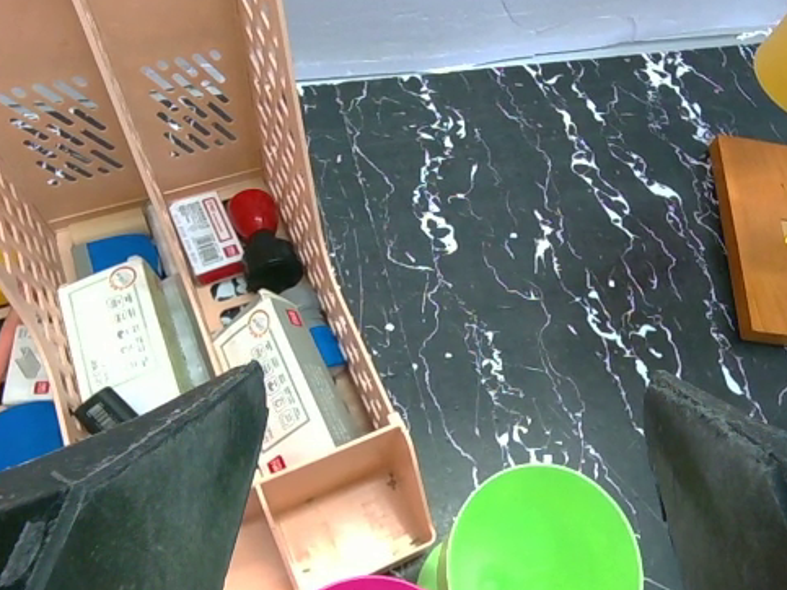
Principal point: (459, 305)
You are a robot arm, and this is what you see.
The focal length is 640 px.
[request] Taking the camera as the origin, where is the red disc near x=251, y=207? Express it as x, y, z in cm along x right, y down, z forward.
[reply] (-15.3, -7.2, 47.0)
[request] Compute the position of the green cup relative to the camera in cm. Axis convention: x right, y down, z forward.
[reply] (4.0, 13.3, 31.8)
